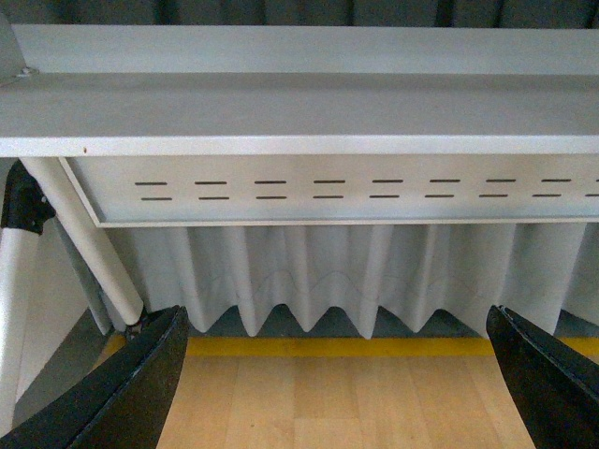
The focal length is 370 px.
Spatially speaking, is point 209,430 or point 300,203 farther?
point 209,430

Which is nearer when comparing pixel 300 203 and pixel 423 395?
pixel 300 203

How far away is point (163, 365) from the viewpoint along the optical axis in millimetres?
85

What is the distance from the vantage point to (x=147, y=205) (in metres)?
0.542

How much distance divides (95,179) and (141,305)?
297mm

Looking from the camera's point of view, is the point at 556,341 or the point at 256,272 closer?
the point at 556,341

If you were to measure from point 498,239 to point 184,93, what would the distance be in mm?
591

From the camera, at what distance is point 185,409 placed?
690mm

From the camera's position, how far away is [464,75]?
1.820ft

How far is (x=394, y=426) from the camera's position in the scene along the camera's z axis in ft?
2.175

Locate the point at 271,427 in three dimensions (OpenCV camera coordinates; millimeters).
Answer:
(-49, 354, 663)

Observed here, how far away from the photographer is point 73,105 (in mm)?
439

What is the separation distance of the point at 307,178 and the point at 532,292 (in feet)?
1.784

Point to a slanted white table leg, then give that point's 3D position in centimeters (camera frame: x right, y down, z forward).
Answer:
(84, 234), at (-32.6, 0.7, 56.3)

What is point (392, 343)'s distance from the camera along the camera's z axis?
806 mm

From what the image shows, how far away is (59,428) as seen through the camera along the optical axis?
60 mm

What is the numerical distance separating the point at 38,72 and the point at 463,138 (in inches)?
22.34

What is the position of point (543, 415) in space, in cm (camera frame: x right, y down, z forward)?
(5.2, 4.0, 7.9)
